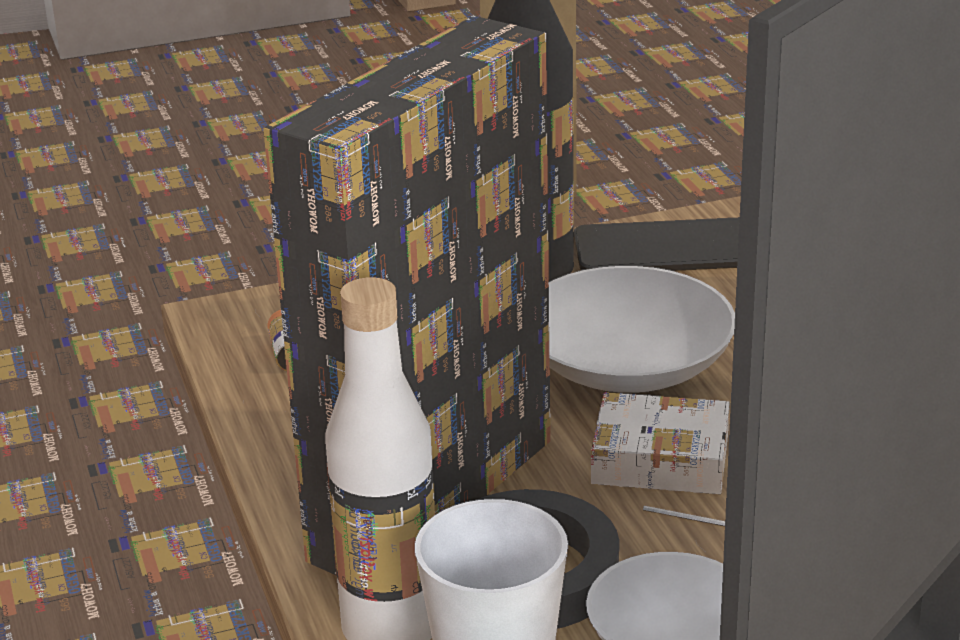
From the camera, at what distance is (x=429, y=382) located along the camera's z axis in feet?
3.720

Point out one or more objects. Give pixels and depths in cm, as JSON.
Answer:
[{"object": "phone", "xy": [660, 244], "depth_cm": 151.2}]

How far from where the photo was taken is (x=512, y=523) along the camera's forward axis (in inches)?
40.94

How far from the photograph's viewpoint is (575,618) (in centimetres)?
111.5

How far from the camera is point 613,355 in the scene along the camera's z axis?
4.505ft

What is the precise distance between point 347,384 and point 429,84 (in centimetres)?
18.1

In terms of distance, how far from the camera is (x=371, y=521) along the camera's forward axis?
104.9 cm

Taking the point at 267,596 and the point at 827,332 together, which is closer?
the point at 827,332

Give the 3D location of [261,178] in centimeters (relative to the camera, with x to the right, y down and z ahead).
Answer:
(-37.5, -24.3, 318.0)

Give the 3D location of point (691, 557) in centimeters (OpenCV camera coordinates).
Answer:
(12.8, 14.4, 112.4)

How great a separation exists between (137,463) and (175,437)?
0.073 metres

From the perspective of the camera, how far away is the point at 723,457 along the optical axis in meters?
1.222

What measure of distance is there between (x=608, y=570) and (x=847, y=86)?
479 millimetres

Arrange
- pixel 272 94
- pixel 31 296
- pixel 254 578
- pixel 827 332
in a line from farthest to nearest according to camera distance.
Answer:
pixel 272 94, pixel 31 296, pixel 254 578, pixel 827 332

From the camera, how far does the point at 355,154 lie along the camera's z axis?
1007 mm

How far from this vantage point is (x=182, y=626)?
215.9 centimetres

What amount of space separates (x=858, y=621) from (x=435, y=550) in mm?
248

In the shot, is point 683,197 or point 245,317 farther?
point 683,197
